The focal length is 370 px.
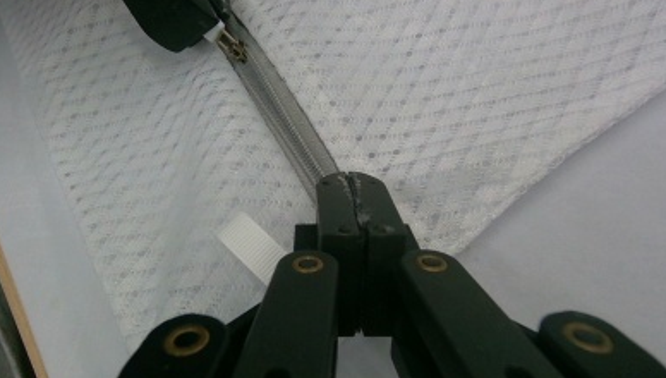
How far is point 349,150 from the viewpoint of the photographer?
12.3 centimetres

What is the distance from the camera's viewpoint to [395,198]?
0.376ft

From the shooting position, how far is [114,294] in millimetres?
119

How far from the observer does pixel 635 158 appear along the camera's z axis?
109mm

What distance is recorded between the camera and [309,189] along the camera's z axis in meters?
0.117

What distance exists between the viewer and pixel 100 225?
0.424 feet

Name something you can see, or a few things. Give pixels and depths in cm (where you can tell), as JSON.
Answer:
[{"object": "short white ribbon tag", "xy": [249, 246]}, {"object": "grey zipper tape", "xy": [284, 109], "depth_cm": 13.2}]

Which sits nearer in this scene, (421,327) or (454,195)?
(421,327)

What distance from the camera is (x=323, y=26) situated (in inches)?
5.72

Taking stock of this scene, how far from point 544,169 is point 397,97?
0.051m

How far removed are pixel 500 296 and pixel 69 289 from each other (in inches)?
5.34

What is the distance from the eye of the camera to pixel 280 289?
6.2 centimetres

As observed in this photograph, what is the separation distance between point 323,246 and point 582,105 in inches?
3.83

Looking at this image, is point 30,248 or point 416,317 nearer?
point 416,317

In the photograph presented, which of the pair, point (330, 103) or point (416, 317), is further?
point (330, 103)

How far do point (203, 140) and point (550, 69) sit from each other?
12.0 cm

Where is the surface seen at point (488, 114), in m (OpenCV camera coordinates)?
(0.050, -0.024, 0.121)

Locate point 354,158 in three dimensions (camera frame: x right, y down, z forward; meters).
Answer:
(0.007, -0.010, 0.122)
